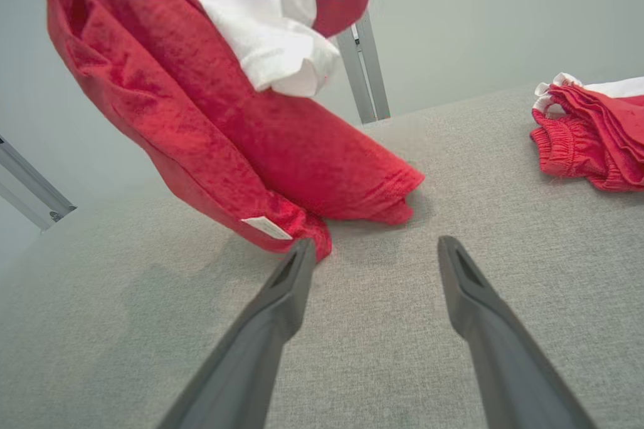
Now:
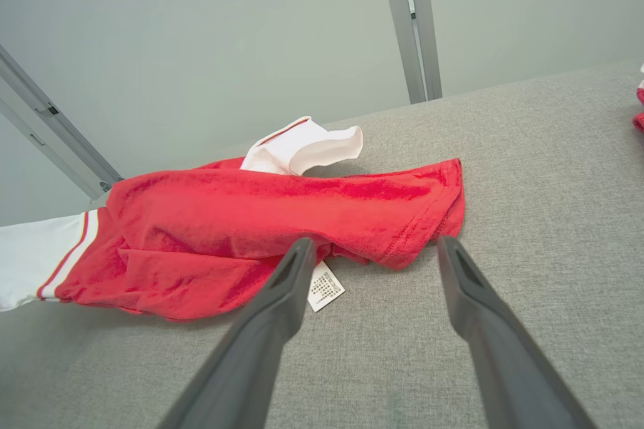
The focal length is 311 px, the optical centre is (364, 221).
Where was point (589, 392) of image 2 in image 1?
hidden
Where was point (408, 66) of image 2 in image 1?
[356, 89]
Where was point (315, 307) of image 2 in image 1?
hidden
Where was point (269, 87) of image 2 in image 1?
hidden
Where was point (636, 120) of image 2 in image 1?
[531, 135]
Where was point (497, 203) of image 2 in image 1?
[419, 211]
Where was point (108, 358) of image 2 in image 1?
[65, 379]
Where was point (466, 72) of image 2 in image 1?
[409, 95]
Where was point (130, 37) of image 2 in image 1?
hidden
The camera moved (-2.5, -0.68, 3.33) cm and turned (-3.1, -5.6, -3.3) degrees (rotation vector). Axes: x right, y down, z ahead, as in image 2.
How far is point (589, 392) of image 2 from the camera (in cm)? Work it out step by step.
Match in image 1: hidden, so can't triangulate
Estimated depth ≈ 14.5 cm
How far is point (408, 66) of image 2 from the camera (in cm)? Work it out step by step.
Match in image 1: (356, 89)
Lens distortion: small
Corrected for the turn = (356, 89) rotated by (3.1, 5.6, 3.3) degrees = (395, 69)
Parallax in x = 395 − 408 = -13 px
Pixels from centre = 395 − 364 = 31 px
Depth = (focal length × move right − pixels from centre × move ahead) ÷ parallax = (311 × (-2.5) − 31 × 3.33) ÷ (-13) = (-777.5 − 103.23) ÷ (-13) = -880.73 ÷ (-13) = 67.7 cm
